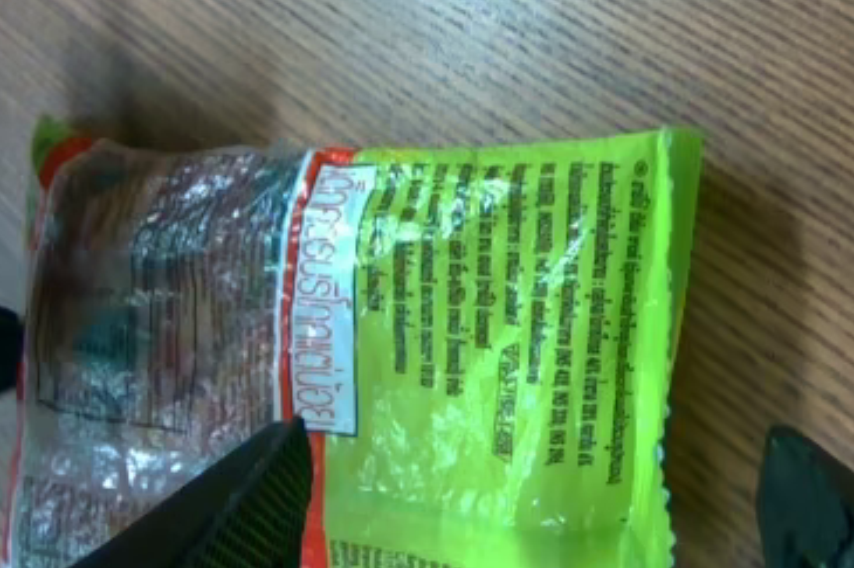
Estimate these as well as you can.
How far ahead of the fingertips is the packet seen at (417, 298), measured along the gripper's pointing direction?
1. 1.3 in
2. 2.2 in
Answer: 1.
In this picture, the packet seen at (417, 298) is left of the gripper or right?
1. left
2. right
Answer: 1.
